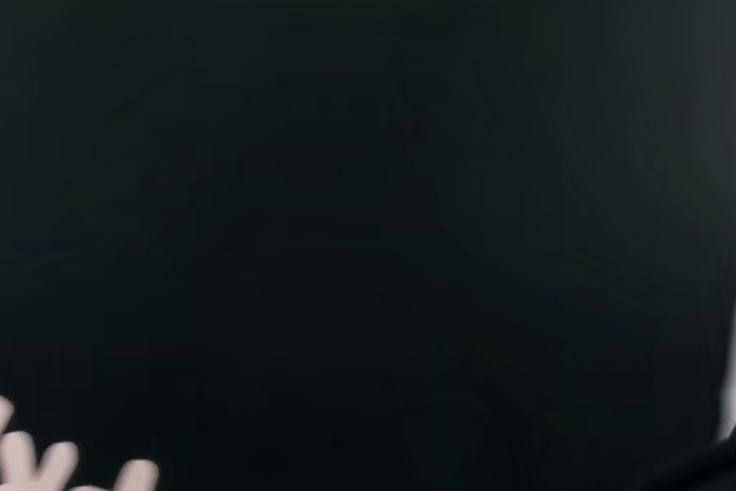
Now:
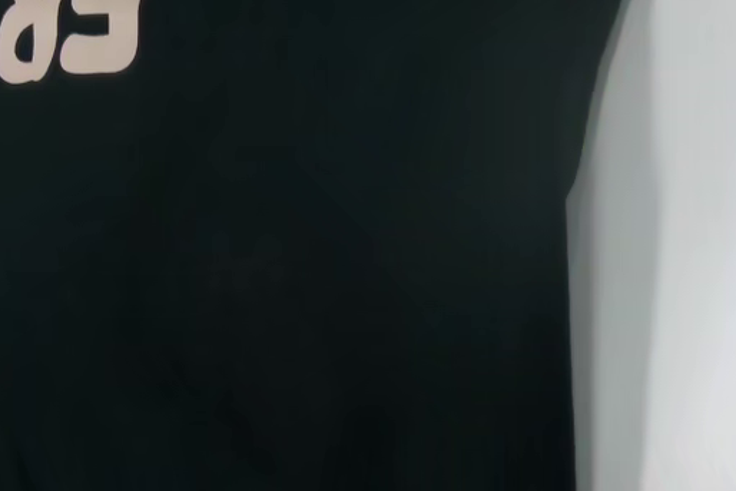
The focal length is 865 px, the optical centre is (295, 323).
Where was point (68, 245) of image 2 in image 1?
out of view
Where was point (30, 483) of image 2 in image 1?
out of view
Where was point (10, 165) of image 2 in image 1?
out of view
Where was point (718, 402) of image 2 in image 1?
out of view
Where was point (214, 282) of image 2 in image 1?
out of view
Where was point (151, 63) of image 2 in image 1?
out of view
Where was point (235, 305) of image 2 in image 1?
out of view
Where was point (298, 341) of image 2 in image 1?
out of view
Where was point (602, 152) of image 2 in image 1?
out of view
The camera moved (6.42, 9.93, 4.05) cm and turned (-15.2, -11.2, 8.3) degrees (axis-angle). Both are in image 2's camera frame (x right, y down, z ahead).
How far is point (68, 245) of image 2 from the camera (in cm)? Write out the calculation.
Match in image 1: out of view, so can't triangulate
Depth by eye ≈ 29.9 cm
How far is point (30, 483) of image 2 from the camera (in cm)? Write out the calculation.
Match in image 1: out of view, so can't triangulate
Depth by eye ≈ 29.1 cm
